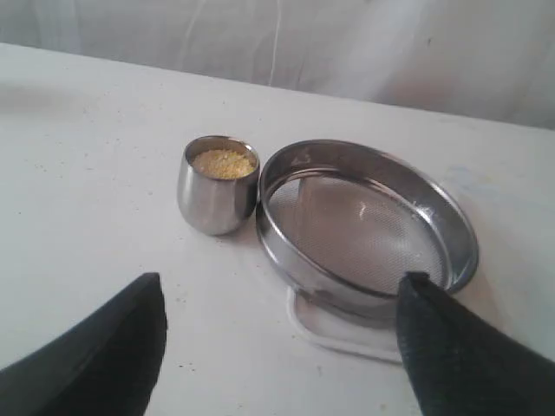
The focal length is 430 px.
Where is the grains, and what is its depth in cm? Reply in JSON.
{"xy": [223, 163], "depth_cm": 40.4}
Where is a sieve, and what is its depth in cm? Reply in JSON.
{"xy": [334, 280], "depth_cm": 32.6}
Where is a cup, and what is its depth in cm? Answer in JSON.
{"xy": [217, 200], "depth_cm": 37.2}
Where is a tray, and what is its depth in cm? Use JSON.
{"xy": [334, 334], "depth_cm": 34.8}
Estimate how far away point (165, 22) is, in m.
0.69
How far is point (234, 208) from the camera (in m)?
0.38
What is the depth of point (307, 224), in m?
0.43
